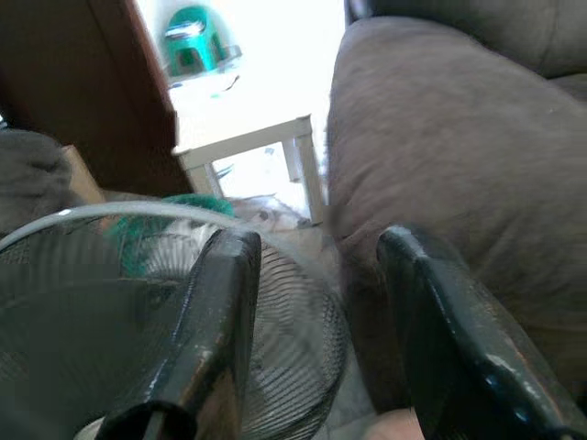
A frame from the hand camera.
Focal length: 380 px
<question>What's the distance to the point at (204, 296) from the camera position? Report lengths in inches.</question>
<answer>2.5 inches from the camera.</answer>
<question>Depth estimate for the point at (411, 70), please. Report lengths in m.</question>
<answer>That's 0.360 meters.</answer>
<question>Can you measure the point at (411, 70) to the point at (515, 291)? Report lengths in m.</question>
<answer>That's roughly 0.234 meters.</answer>
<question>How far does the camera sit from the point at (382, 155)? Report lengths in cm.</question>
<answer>The camera is 26.2 centimeters from the point at (382, 155).</answer>
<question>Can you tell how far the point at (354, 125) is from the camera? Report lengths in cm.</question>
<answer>Roughly 31.9 centimeters.</answer>
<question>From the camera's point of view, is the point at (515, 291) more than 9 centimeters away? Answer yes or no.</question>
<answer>yes</answer>
